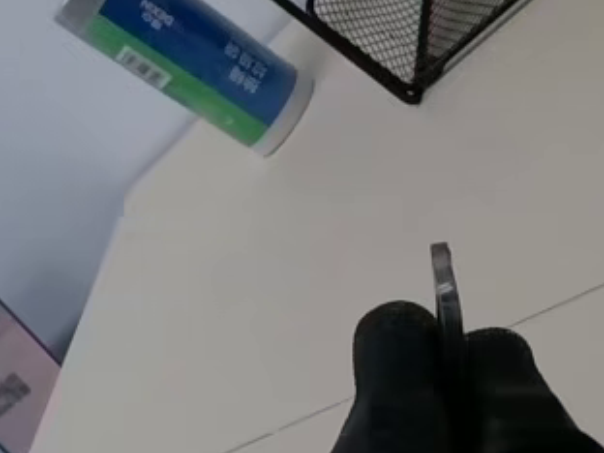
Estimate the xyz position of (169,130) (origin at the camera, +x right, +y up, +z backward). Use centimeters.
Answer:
(-12.8, 9.1, -76.9)

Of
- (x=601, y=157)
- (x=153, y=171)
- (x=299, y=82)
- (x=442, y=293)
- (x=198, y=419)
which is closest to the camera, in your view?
(x=442, y=293)

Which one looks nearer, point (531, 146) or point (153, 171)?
point (531, 146)

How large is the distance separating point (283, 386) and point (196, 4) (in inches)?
9.97

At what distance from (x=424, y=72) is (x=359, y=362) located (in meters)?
0.286

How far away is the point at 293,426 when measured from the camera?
301 mm

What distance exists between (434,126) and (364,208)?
48mm

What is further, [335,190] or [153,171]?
[153,171]

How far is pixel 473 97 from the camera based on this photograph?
31.5 cm

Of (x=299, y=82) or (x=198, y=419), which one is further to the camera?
(x=299, y=82)

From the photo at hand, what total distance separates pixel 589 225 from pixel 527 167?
0.047 metres

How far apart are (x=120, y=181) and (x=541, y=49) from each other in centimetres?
62.4

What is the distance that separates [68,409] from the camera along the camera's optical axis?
61.2 cm

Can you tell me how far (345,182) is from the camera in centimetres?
38.0

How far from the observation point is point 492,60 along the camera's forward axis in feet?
1.042

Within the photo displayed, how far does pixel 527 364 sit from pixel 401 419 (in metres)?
0.020

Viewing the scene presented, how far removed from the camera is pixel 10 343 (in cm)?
100.5

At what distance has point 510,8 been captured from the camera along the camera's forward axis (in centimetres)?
32.3

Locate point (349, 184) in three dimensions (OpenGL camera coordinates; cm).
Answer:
(2.4, 2.0, -37.6)

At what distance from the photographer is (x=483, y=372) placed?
8.0 centimetres

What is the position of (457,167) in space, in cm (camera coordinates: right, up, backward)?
(6.1, 2.3, -29.7)

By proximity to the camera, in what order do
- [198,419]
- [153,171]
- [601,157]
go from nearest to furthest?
[601,157], [198,419], [153,171]

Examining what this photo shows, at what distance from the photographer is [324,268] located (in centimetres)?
35.2
